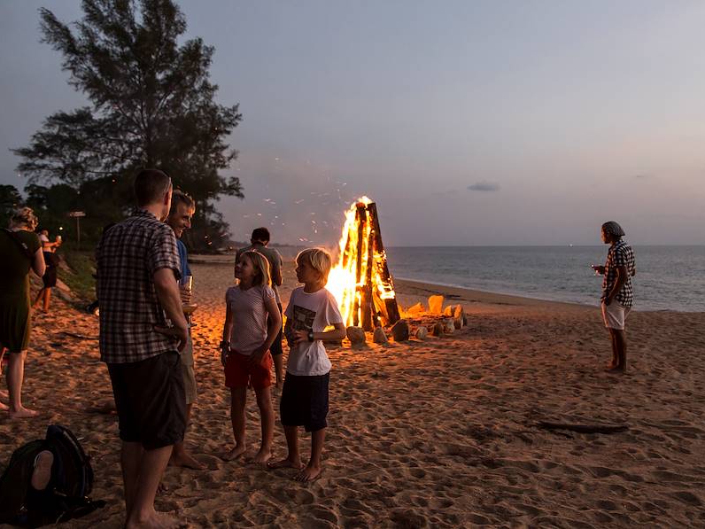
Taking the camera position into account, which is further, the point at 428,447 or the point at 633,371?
the point at 633,371

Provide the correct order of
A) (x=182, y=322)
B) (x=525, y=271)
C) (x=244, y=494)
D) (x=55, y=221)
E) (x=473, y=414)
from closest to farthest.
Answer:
1. (x=182, y=322)
2. (x=244, y=494)
3. (x=473, y=414)
4. (x=55, y=221)
5. (x=525, y=271)

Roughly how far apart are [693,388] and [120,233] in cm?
721

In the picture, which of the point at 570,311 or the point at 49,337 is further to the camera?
the point at 570,311

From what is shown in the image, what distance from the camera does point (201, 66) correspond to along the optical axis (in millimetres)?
32020

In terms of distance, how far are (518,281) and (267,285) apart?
44822 mm

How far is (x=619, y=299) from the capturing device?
7102 millimetres

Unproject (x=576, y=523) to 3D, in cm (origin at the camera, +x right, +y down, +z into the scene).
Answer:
(144, 167, 326)

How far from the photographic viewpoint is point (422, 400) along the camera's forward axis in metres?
6.10

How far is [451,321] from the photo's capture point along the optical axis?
36.2 feet

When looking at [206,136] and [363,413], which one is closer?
[363,413]

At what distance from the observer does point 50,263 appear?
1036cm

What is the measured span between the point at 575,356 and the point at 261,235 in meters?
5.65

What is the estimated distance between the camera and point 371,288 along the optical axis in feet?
34.5

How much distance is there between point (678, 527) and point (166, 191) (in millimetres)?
3784

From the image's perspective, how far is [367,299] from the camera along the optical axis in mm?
10437

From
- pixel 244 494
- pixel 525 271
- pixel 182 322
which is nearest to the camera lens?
pixel 182 322

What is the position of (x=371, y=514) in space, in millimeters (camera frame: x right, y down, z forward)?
(127, 1658, 3365)

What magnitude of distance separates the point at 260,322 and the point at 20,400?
3.15 metres

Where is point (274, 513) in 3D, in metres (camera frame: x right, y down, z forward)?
(-0.52, 1.64, 3.34)

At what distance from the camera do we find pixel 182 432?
2.84m

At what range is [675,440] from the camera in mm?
4783

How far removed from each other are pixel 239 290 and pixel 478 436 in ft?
8.92
